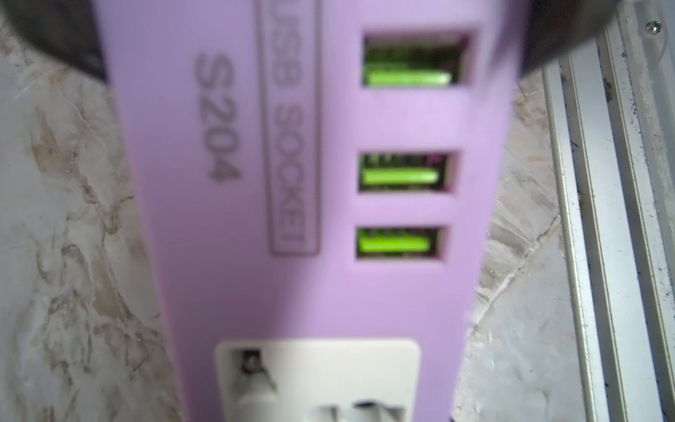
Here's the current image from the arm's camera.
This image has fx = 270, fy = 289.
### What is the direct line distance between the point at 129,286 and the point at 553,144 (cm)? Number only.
31.7

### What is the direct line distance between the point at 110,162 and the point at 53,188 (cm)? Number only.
4.5

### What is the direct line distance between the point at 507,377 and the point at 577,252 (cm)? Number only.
9.2

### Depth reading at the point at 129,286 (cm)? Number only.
17.4

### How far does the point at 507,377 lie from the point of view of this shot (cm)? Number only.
17.0

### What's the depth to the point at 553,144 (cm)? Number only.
21.1

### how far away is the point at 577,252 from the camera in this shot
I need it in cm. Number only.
19.2

